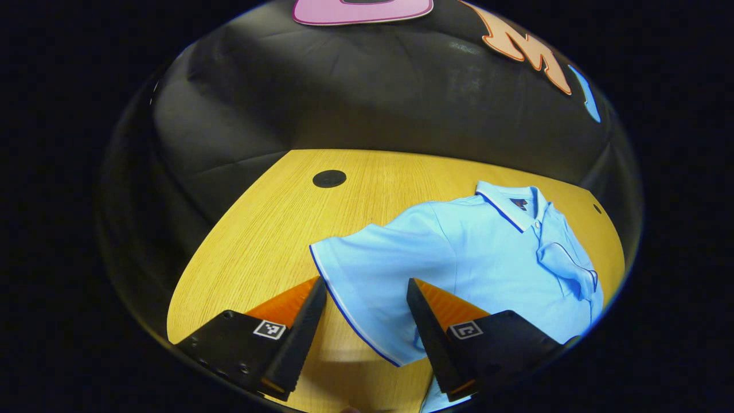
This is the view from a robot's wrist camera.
How far from the camera would you say point x=515, y=236 is, in cm? Leave out the unit.

19

What's the z-distance of point x=281, y=318 from the camera, in cm? Leave out the unit.

8

Camera distance of point x=252, y=283, in cm? Leave out the unit.

13

Point x=489, y=137 and point x=371, y=342: which is further from the camera?

point x=489, y=137

